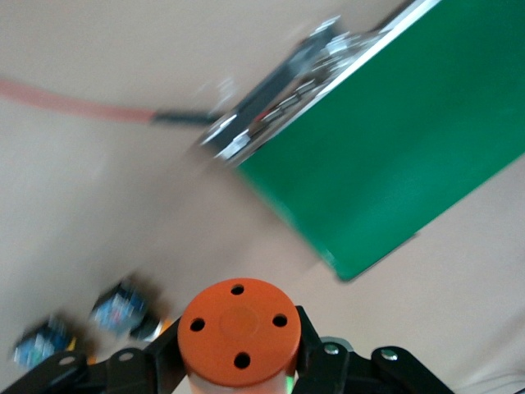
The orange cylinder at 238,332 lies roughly forty-seven millimetres from the fingertips.
